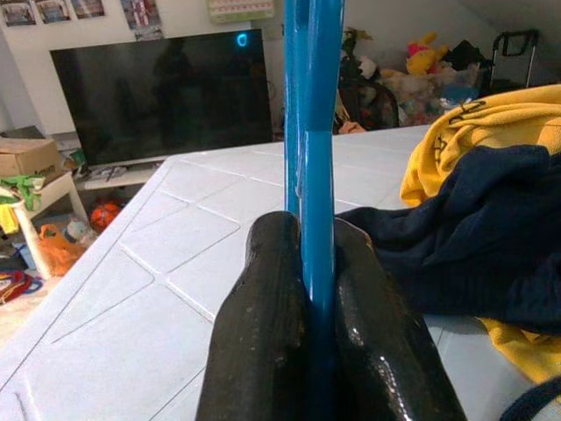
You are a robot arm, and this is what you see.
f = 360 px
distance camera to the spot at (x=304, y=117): 7.7cm.
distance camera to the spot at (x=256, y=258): 7.3cm.
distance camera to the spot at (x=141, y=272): 32.4cm.
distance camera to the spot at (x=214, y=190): 51.8cm.
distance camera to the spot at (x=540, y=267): 18.0cm.
